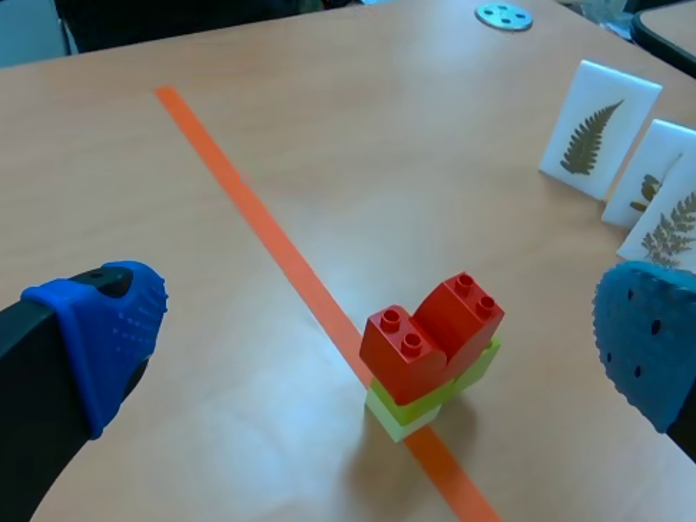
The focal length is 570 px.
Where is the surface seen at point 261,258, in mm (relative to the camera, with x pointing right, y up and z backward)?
(-63, 1, -407)

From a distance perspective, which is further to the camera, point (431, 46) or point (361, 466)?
point (431, 46)

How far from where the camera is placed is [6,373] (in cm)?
7.4

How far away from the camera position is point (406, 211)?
45.7 cm

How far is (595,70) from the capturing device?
450 mm

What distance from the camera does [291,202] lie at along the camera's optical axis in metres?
0.449

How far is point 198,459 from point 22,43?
3.080ft

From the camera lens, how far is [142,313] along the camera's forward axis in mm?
104

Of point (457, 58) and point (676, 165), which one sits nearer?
point (676, 165)

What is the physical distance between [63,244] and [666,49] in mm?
743

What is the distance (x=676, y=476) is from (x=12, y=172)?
51.2 centimetres

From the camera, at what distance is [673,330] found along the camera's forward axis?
0.091m

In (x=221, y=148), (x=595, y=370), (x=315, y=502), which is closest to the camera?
(x=315, y=502)

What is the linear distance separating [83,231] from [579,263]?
37.6 centimetres

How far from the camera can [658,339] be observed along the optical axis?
94mm

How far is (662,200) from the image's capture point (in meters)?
0.415

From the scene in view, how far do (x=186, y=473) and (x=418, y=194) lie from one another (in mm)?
283

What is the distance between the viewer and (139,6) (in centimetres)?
70.8

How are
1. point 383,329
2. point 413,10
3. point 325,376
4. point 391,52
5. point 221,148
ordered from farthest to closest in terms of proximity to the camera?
point 413,10, point 391,52, point 221,148, point 325,376, point 383,329

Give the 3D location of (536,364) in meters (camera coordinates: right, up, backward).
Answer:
(0.124, -0.069, -0.373)

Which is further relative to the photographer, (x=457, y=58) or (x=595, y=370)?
(x=457, y=58)

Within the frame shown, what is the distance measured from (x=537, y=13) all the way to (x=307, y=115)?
0.413m

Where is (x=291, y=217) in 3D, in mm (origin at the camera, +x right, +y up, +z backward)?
(-44, 34, -439)
